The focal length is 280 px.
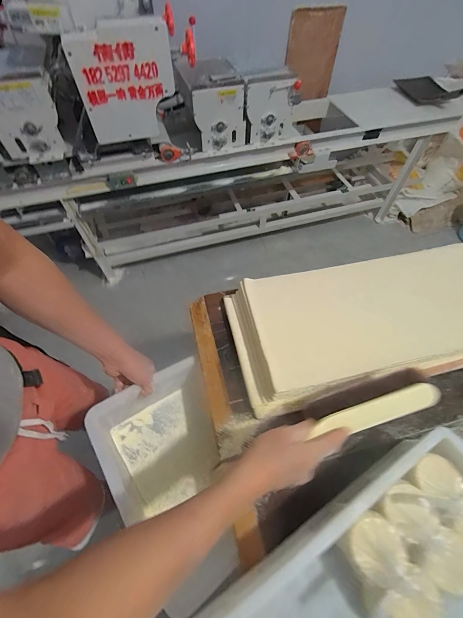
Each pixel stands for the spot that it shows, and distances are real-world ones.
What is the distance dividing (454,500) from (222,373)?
16.54 inches

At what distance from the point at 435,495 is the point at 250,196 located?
1.742 m

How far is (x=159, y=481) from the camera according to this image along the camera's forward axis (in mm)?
587

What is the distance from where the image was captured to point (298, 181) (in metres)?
1.873

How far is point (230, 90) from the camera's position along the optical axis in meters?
1.076

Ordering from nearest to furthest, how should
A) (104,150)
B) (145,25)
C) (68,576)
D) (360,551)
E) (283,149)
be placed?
(68,576)
(360,551)
(145,25)
(104,150)
(283,149)

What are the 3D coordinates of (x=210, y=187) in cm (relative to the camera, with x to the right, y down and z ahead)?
(-10.6, -59.7, 136.7)

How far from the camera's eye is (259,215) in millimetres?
1758

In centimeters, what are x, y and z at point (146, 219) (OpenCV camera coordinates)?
(-55.7, -58.8, 181.1)

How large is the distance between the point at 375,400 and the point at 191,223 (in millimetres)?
1605

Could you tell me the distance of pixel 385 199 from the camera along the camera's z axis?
6.234 feet

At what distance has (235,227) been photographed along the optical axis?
1820mm

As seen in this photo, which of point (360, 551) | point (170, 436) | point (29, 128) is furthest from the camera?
point (29, 128)

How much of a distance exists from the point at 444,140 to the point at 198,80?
70.86 inches

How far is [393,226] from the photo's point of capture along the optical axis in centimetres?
196.8

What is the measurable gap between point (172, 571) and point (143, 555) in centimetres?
3.3

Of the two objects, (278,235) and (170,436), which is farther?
(278,235)

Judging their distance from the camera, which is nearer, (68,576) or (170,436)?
(68,576)

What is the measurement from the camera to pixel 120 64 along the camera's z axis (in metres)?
0.853

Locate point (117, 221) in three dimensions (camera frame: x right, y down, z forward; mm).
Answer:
(-760, -586, 1851)

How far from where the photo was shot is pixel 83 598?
237 millimetres

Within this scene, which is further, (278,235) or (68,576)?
(278,235)

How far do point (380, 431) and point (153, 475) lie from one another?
0.478 m
